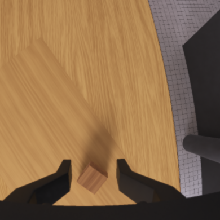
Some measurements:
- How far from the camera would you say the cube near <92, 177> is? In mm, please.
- It's roughly 324 mm from the lens.
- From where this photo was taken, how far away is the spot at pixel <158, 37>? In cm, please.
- I'd estimate 102.3 cm.
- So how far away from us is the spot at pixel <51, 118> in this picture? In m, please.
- 0.363 m, roughly.
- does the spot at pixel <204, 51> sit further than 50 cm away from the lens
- yes
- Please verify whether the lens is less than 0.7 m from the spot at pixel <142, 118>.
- yes
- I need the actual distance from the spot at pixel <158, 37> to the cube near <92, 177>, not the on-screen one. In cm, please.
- About 90.1 cm apart.
